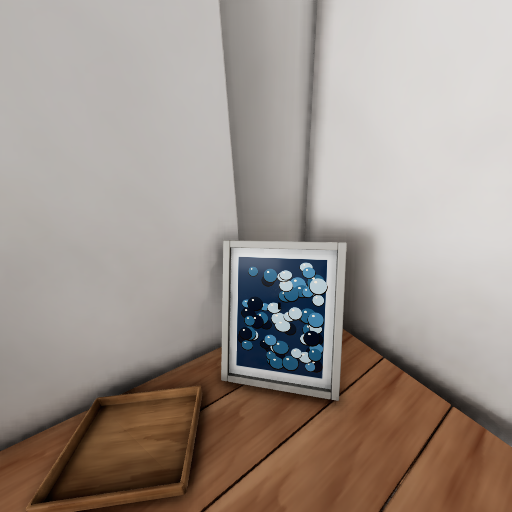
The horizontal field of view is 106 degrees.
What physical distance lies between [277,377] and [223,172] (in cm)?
34.2

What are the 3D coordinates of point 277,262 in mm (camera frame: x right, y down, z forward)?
(34, 10, 305)

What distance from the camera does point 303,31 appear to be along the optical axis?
36.0cm

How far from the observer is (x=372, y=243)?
14.56 inches

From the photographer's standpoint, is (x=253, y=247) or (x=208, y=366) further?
(x=208, y=366)

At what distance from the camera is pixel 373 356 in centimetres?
36.2

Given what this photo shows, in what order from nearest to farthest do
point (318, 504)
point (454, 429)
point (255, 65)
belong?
point (318, 504), point (454, 429), point (255, 65)

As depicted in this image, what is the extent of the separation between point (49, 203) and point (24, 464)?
331 millimetres

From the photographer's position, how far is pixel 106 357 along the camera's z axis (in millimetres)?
298

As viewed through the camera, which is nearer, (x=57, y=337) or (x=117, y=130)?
(x=117, y=130)

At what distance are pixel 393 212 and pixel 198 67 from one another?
1.180 feet

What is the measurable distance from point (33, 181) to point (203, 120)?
20.7 centimetres

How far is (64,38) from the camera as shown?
0.186 metres

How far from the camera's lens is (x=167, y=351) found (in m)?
0.349

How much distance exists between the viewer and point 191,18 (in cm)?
22.8

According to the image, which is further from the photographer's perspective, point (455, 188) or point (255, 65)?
point (255, 65)

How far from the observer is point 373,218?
357 millimetres

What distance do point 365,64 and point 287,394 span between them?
0.548 metres

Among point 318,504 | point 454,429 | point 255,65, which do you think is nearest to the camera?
point 318,504

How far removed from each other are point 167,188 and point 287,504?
0.398 metres

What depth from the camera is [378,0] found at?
27.9 centimetres

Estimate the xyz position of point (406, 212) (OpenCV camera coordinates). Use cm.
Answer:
(24.4, -7.0, 31.0)

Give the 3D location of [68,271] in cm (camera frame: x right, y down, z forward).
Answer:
(-23.7, 2.0, 24.2)
